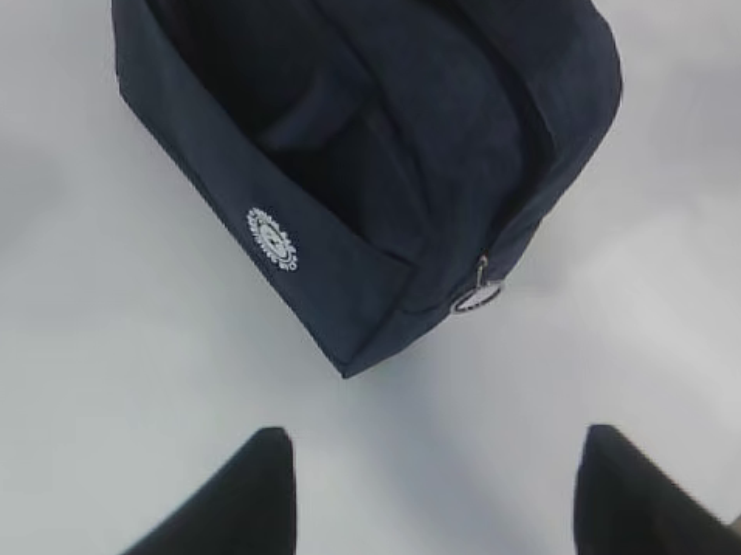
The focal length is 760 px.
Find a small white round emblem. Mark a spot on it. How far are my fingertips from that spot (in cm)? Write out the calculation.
Where the fingertips would meet: pixel (437, 481), depth: about 12.0 cm
Small white round emblem: pixel (272, 237), depth: about 32.3 cm
Ahead = object depth - fingertip depth = 32.3 - 12.0 = 20.3 cm
Right of the fingertips: about -6.7 cm
Down from the fingertips: about -5.0 cm
Distance = sqrt(ahead^2 + right^2 + down^2) = sqrt(20.3^2 + (-6.7)^2 + (-5.0)^2) = 22.0 cm
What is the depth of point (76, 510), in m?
0.368
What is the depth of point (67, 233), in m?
0.411
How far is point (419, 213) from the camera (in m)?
0.261
